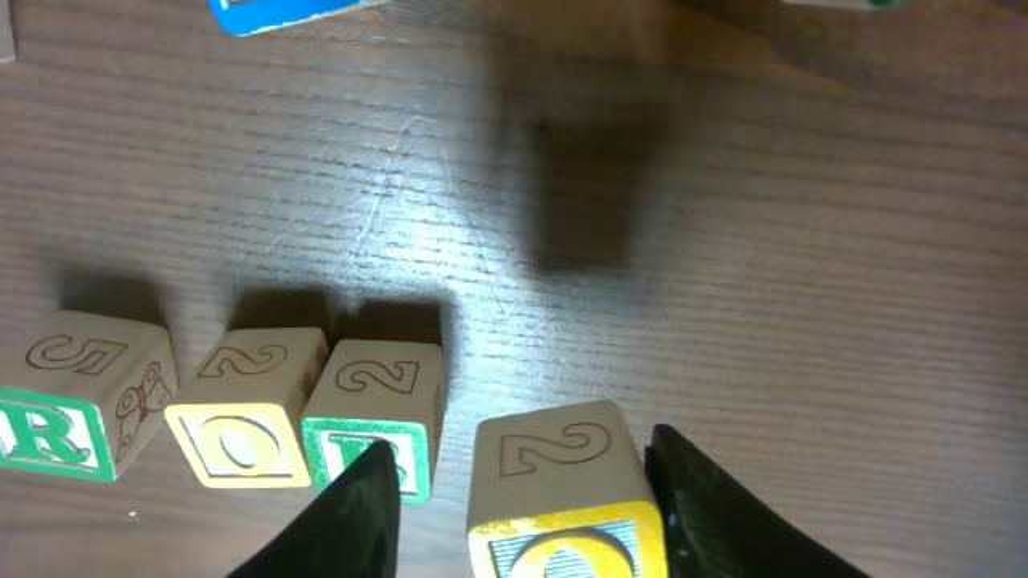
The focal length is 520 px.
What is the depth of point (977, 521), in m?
0.181
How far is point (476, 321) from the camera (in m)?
0.142
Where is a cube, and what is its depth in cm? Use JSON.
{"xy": [562, 504], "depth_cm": 8.3}
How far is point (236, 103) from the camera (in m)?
0.114
